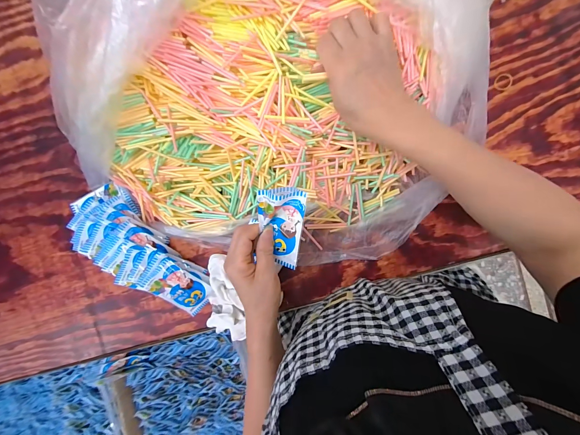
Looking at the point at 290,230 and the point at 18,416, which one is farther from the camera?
the point at 18,416

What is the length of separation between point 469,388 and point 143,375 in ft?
2.284

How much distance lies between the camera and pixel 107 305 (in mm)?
474

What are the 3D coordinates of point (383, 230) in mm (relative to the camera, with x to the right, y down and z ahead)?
(133, 18, 375)

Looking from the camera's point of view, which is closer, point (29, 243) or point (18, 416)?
point (29, 243)

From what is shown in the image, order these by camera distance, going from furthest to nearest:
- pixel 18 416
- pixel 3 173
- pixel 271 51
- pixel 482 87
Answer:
pixel 18 416
pixel 3 173
pixel 271 51
pixel 482 87

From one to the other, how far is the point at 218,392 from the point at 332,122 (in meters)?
0.632

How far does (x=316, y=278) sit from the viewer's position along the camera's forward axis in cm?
42.9

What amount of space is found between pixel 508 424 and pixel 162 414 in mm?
720

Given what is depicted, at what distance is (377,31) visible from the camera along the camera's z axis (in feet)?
0.906

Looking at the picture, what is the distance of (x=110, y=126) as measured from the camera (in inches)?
14.18

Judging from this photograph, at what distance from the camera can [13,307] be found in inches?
19.15

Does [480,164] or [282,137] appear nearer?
[480,164]

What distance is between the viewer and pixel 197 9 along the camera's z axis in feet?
1.097

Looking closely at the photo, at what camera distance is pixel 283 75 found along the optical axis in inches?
13.90

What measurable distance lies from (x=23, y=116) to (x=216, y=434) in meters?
0.758

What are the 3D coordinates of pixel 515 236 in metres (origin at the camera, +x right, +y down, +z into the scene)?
(0.238, 0.020, 0.279)

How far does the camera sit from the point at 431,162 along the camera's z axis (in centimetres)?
28.3

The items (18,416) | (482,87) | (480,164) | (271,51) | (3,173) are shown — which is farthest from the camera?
(18,416)

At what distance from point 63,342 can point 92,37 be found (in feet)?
1.652

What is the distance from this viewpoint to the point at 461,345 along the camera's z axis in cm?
19.8

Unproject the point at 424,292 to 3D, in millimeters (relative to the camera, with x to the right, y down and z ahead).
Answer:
(129, 72, 254)

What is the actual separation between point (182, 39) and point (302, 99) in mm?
169
